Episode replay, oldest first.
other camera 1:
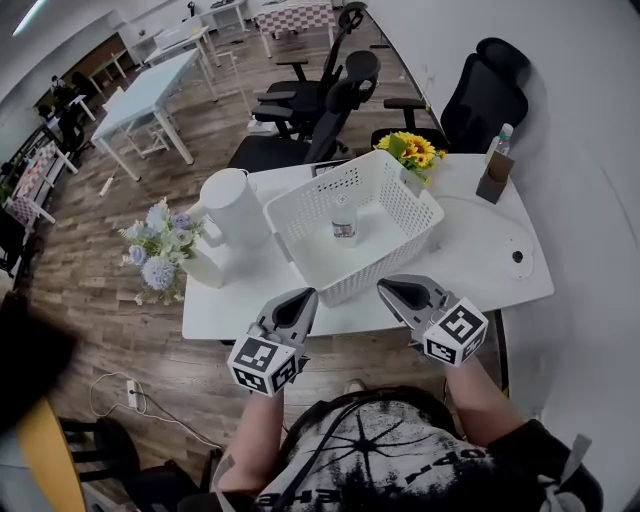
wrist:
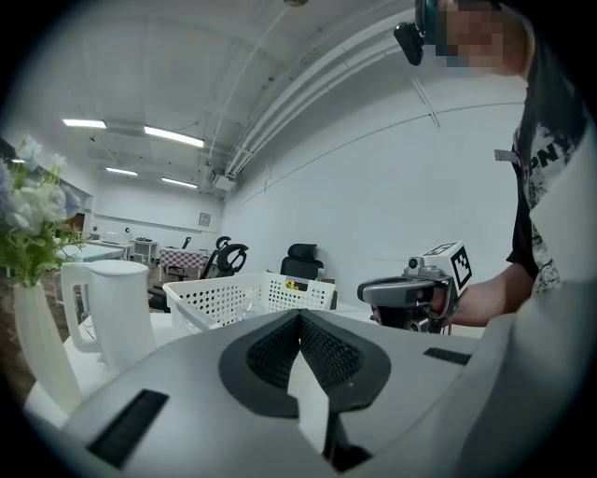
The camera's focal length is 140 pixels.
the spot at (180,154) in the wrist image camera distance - 311 cm.
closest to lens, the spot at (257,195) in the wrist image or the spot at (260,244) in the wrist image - The spot at (260,244) in the wrist image.
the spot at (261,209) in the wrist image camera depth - 252 cm.
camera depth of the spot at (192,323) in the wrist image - 14 cm.
